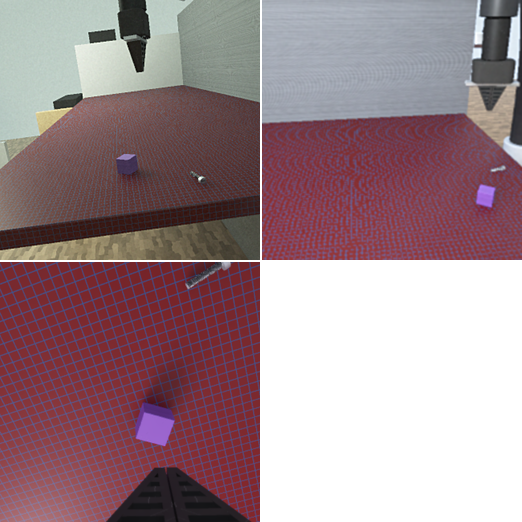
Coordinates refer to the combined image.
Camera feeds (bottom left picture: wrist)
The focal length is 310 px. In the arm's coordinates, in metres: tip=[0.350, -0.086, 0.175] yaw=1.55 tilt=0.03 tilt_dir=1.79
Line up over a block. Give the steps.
Block: pixel (154, 423)
Going straight down, the gripper lands at: (144, 375)
Error right in the picture ≈ 0.008 m
Error up in the picture ≈ -0.038 m
Picture right, in the arm's axes = (cos(yaw), sin(yaw)) = (cos(1.55), sin(1.55)) = (0.021, 1.000)
Picture up, in the arm's axes = (-sin(yaw), cos(yaw)) = (-1.000, 0.021)
Move = error right × picture right + error up × picture up = 0.008 × (0.021, 1.000) + (-0.038) × (-1.000, 0.021) = (0.038, 0.007) m
Target = tip + move = (0.350, -0.086) + (0.038, 0.007) = (0.388, -0.079) m
Length of the move = √(0.038² + 0.007²) = 0.039 m
Lined up to begin with (within 0.02 m)? 0.039 ≥ 0.02, so no
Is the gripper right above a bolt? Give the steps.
Bolt: pixel (221, 264)
Going straight down, the gripper lands at: (144, 375)
Error right in the picture ≈ 0.063 m
Error up in the picture ≈ 0.092 m
Picture right, in the arm's axes = (cos(yaw), sin(yaw)) = (cos(1.55), sin(1.55)) = (0.021, 1.000)
Picture up, in the arm's axes = (-sin(yaw), cos(yaw)) = (-1.000, 0.021)
Move = error right × picture right + error up × picture up = 0.063 × (0.021, 1.000) + 0.092 × (-1.000, 0.021) = (-0.091, 0.065) m
Target = tip + move = (0.350, -0.086) + (-0.091, 0.065) = (0.259, -0.021) m
Length of the move = √((-0.091)² + 0.065²) = 0.112 m
Lined up (within 0.02 m)? 0.112 ≥ 0.02, so no
